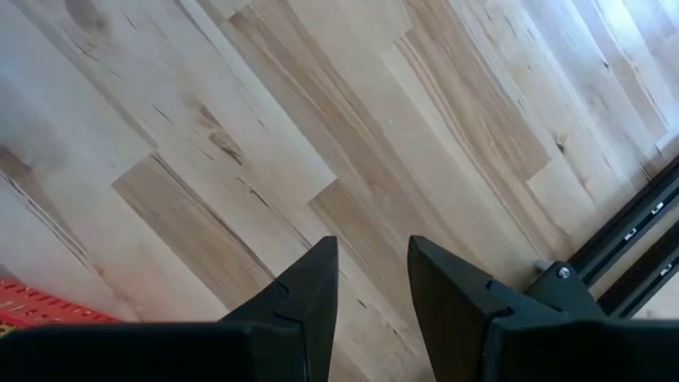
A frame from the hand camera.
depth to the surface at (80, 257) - 9.7 in
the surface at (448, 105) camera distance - 11.5 in
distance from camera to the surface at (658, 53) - 13.0 in
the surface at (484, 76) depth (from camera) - 11.7 in
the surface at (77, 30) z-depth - 9.3 in
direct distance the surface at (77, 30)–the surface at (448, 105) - 11.1 in
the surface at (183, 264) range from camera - 10.2 in
